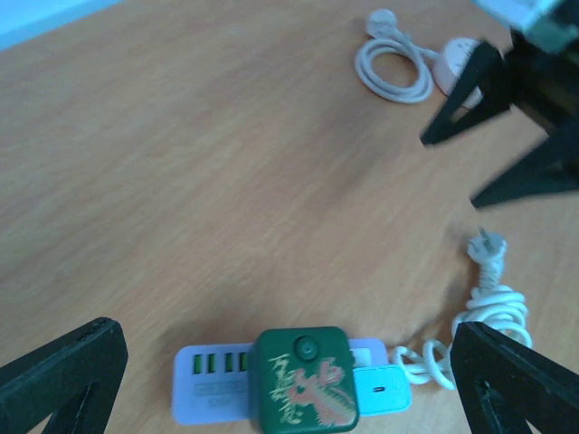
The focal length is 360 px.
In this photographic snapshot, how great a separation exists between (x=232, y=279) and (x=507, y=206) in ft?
1.07

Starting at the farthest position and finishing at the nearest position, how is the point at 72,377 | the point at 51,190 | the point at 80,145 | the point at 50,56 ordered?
the point at 50,56 → the point at 80,145 → the point at 51,190 → the point at 72,377

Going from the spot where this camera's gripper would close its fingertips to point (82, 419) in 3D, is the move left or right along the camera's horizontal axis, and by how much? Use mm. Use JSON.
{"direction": "left", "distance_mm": 47}

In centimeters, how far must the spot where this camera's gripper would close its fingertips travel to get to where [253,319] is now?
20.5

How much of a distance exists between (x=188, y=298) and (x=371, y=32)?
40.5 centimetres

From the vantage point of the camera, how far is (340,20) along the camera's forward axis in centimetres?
47.6

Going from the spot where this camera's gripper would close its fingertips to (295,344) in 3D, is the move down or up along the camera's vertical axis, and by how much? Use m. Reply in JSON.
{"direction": "down", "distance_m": 0.041}

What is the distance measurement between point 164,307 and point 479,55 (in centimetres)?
29.8

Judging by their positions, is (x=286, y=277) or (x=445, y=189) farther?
(x=445, y=189)

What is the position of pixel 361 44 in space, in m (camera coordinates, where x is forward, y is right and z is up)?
(0.466, 0.099, 0.224)

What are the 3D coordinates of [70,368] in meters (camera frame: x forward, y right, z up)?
(0.072, -0.045, -0.032)

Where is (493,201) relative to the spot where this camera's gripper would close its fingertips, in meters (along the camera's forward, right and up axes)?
(0.135, 0.135, 0.042)

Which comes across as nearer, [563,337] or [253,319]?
[253,319]

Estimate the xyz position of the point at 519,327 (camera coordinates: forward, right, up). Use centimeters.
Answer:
(29.3, 19.5, -9.5)

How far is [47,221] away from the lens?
28.6 centimetres

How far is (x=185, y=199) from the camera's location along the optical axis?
32.1cm

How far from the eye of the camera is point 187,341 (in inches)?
10.77

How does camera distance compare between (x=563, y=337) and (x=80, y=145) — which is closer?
(x=80, y=145)

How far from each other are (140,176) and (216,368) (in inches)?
7.11

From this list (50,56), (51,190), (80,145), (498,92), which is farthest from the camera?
(50,56)

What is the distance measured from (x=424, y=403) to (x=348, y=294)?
4.27 inches

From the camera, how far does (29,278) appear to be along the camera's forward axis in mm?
266

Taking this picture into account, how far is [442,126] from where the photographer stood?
0.27 metres

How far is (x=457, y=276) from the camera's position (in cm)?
35.3

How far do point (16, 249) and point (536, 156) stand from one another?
36.8cm

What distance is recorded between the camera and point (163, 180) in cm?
32.4

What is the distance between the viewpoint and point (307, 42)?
1.451ft
